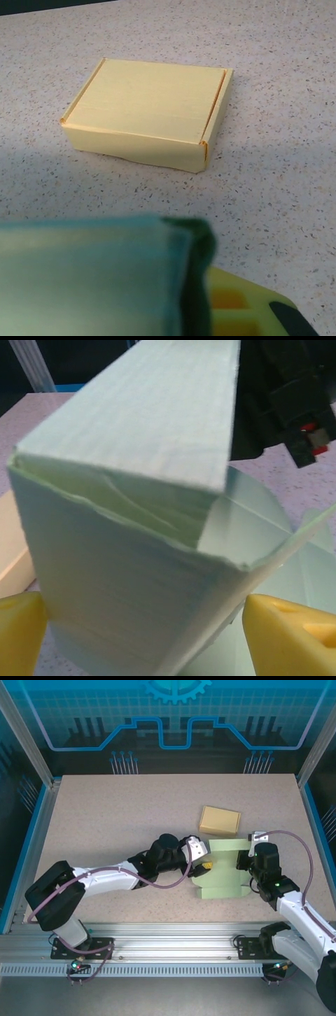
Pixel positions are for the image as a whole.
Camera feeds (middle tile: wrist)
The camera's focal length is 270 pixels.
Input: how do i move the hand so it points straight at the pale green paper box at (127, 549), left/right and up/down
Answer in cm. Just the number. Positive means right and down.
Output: (-0.4, -4.0)
